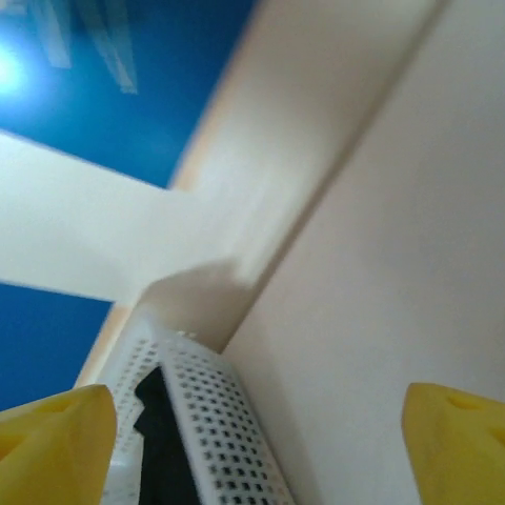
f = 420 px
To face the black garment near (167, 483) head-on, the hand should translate 8 cm left and 30 cm down.
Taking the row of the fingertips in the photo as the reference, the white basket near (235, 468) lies below it.
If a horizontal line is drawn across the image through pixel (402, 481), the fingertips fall above it.
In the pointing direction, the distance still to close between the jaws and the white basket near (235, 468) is 12 cm.
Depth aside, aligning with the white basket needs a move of 1 cm left and 19 cm down.
